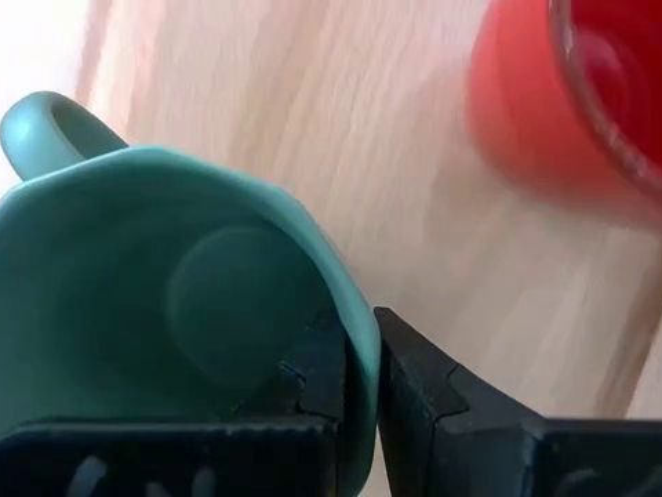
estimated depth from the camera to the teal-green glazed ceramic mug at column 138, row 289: 13 cm.
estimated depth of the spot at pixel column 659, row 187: 7 cm.
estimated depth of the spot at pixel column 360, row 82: 18 cm.
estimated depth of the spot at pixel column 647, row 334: 22 cm.
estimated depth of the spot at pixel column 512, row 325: 18 cm.
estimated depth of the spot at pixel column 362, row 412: 8 cm.
